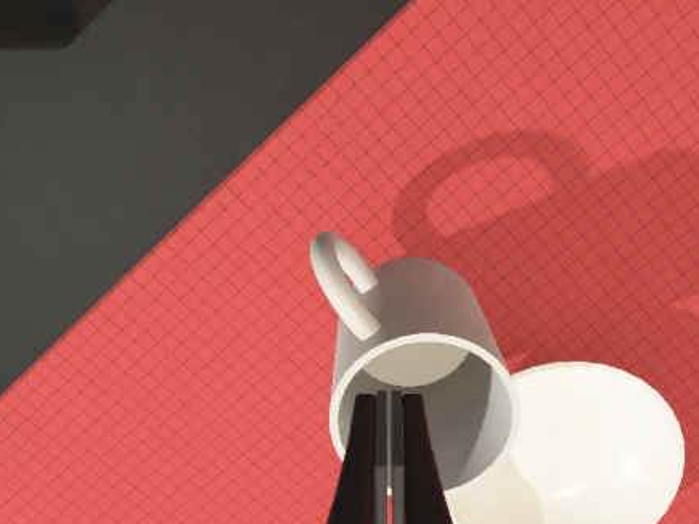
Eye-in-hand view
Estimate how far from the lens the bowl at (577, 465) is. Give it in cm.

33.0

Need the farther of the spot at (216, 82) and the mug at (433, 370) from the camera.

spot at (216, 82)

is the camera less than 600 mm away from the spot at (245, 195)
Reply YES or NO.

YES

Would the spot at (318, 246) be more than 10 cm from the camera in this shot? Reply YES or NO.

YES

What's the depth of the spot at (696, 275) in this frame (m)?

0.299

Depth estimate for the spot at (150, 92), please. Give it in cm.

100.5

